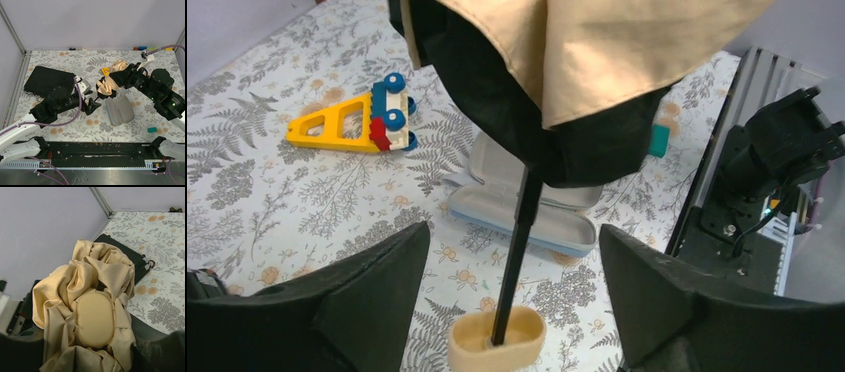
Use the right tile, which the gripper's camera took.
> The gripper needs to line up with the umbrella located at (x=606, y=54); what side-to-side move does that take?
For the fingers to line up with the umbrella located at (x=606, y=54), the hand should shift 2.2 centimeters right.
